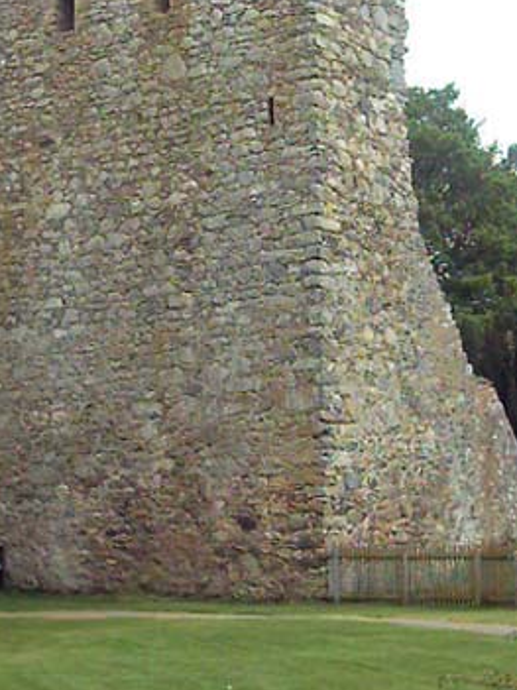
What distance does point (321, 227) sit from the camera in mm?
21617

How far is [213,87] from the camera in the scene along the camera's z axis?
75.2 feet

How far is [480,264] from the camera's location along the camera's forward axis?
4357 cm

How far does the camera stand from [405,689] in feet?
42.5

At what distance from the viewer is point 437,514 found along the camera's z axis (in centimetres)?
2391

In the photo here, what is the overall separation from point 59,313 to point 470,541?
24.1ft

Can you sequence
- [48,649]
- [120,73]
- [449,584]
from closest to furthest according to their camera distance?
[48,649], [449,584], [120,73]

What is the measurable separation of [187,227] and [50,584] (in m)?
6.09

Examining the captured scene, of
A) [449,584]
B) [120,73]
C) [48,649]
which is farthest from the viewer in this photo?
[120,73]

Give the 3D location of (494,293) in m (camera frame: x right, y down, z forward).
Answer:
(6.52, -1.42, 43.53)

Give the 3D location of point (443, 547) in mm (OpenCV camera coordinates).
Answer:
(2410, 2641, 20588)

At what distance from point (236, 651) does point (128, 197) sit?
10015 millimetres

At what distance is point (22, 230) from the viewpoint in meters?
25.0

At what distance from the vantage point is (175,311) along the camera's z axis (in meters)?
22.9

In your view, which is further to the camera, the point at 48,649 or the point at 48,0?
the point at 48,0

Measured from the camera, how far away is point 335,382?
70.6 ft

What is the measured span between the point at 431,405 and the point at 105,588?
569cm

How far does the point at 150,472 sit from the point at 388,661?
30.7ft

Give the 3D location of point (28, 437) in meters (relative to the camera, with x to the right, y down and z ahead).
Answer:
(-3.63, 1.46, 24.74)

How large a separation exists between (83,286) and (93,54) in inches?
144

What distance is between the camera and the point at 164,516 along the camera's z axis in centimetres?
2295

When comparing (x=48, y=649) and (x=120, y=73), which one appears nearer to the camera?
(x=48, y=649)

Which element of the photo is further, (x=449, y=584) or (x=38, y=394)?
(x=38, y=394)
